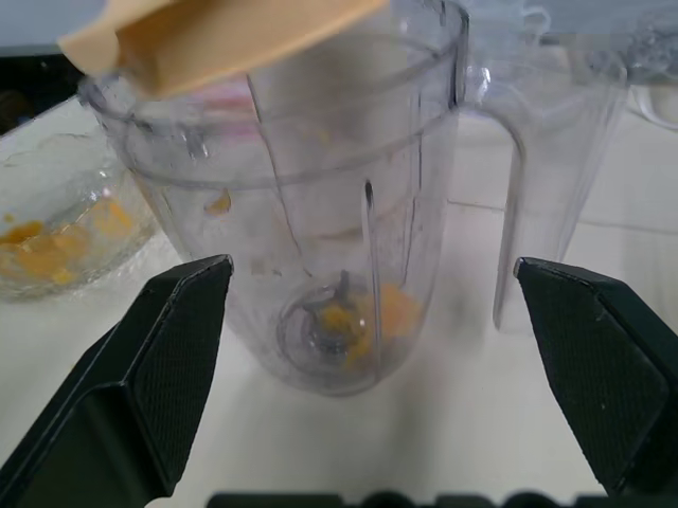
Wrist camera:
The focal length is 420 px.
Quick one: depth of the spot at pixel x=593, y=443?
0.074 m
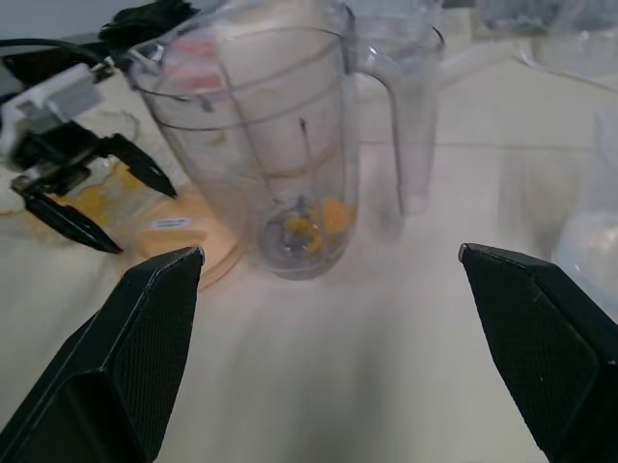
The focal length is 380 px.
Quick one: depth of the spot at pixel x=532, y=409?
0.072 m
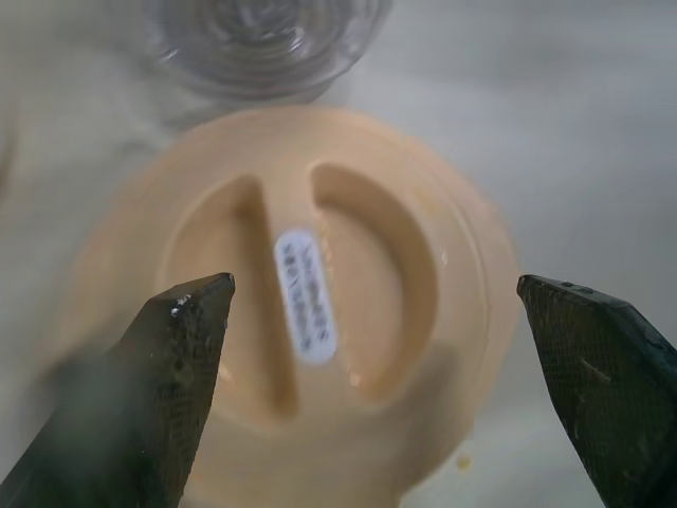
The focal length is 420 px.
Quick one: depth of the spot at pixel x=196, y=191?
0.131 m
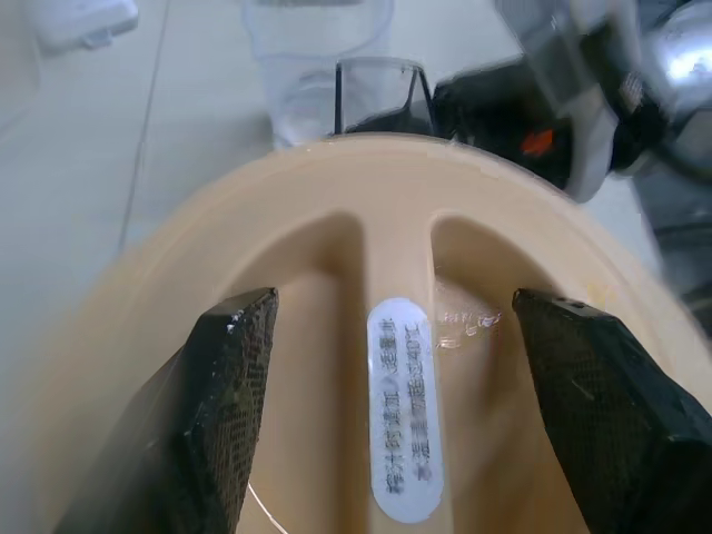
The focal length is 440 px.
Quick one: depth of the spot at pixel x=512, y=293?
0.113 m
